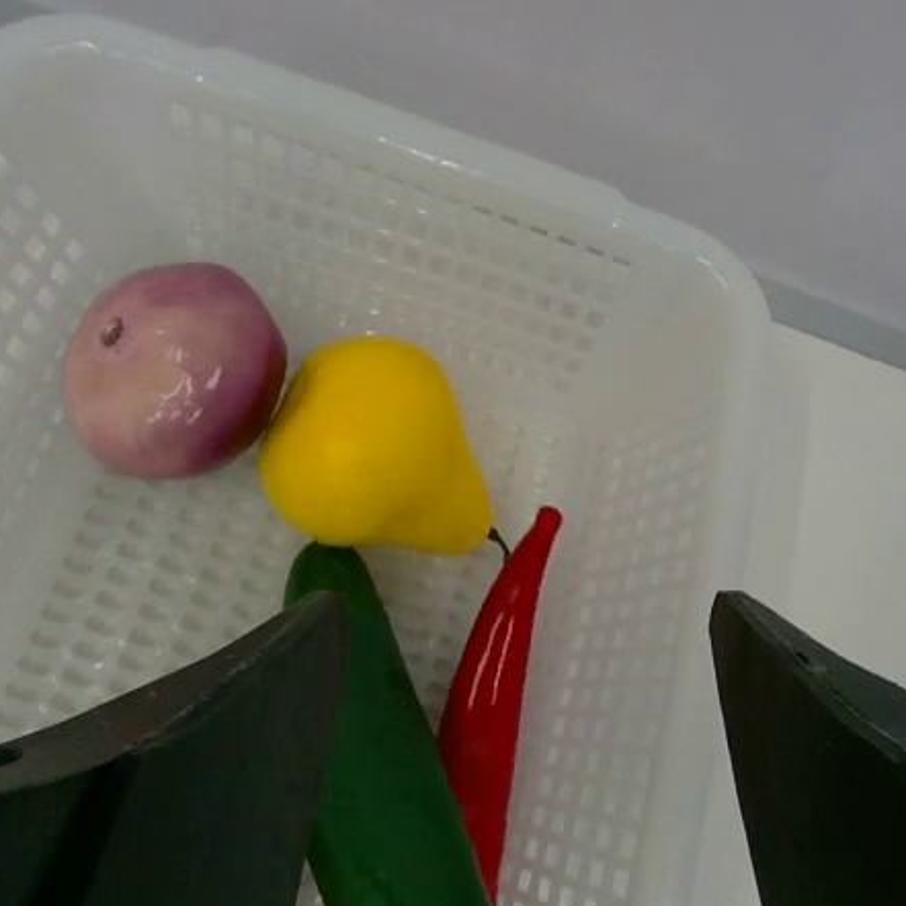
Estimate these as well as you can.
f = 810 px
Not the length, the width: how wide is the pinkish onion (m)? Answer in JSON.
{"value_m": 0.073}
